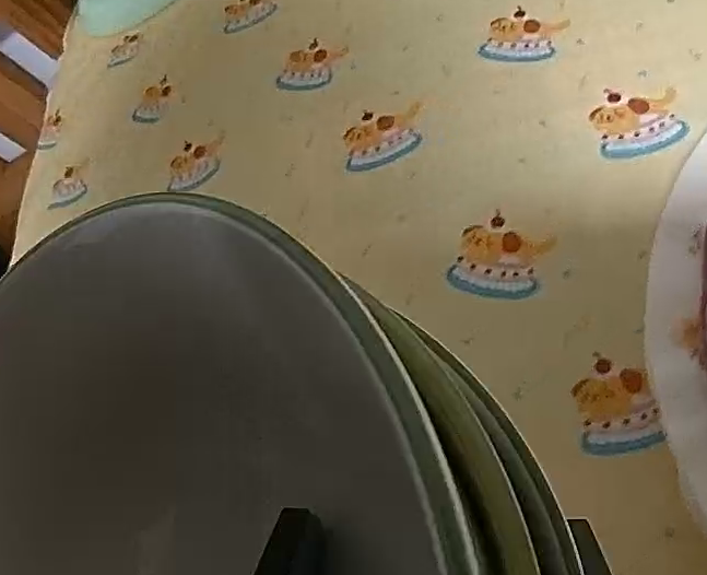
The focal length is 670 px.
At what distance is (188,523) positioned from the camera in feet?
0.423

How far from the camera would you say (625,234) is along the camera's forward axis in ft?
0.779

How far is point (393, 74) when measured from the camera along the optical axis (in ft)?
1.055

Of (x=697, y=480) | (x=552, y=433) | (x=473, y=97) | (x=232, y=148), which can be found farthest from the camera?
(x=232, y=148)

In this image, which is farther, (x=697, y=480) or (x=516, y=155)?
(x=516, y=155)

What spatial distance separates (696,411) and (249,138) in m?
0.264

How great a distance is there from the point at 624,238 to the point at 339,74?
176 millimetres

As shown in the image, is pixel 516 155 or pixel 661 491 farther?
pixel 516 155

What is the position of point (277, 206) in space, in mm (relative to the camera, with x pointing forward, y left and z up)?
(322, 37, 39)

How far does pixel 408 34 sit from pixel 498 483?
0.293 meters

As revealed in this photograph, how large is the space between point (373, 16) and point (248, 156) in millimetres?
101

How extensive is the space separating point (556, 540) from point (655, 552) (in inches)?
5.43

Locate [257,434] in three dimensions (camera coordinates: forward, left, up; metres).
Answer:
(0.115, 0.017, -0.025)

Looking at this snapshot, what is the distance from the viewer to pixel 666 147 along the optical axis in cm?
24.3

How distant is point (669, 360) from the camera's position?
0.175 meters

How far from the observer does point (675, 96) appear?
249 mm

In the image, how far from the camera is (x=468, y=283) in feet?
0.852

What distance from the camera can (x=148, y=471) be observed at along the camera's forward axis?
0.129 meters

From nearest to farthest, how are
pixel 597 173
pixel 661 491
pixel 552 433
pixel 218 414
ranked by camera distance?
pixel 218 414, pixel 661 491, pixel 552 433, pixel 597 173

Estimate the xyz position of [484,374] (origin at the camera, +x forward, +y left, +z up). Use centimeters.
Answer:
(24.3, -4.8, -3.2)

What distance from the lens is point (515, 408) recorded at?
232 millimetres

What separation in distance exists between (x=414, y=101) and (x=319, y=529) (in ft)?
0.799
